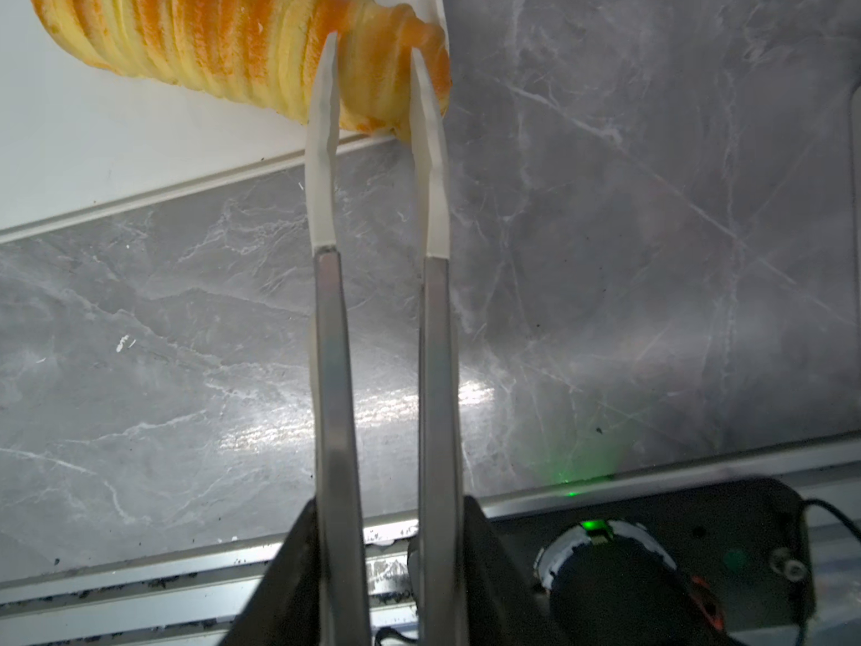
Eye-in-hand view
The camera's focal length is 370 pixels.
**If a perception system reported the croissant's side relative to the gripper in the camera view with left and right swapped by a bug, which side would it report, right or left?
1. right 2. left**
1

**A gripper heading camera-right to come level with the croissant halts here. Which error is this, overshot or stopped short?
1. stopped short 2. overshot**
2

